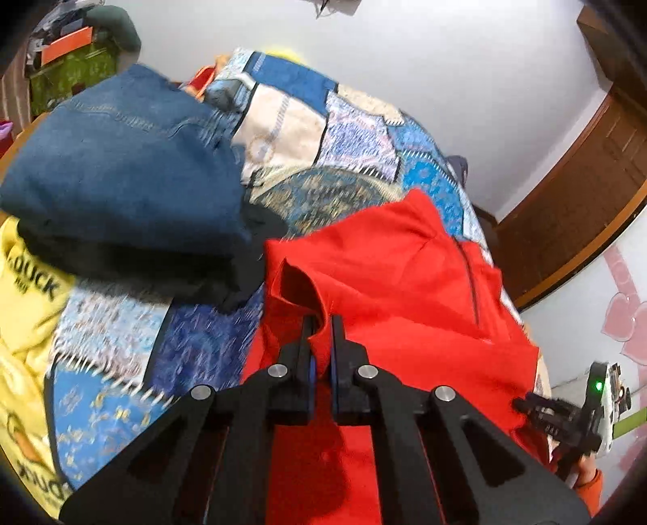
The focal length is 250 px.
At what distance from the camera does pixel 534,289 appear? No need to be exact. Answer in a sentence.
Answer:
From the viewpoint of this photo, pixel 534,289 is 94 centimeters away.
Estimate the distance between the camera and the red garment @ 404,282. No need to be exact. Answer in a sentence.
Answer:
The depth at the red garment @ 404,282 is 27 centimeters.
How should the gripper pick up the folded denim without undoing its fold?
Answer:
Grip all the folded layers together and lift slowly, keeping the stack level.
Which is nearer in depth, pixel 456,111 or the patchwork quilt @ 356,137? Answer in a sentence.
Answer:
Out of pixel 456,111 and the patchwork quilt @ 356,137, closest to the camera is the patchwork quilt @ 356,137.
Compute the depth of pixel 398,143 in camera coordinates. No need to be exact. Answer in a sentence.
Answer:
In camera coordinates, pixel 398,143 has a depth of 52 centimeters.
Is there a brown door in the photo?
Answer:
Yes, on the right side.
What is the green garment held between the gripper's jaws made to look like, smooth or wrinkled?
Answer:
The garment at the gripper's jaws is red, not green, and it looks wrinkled.
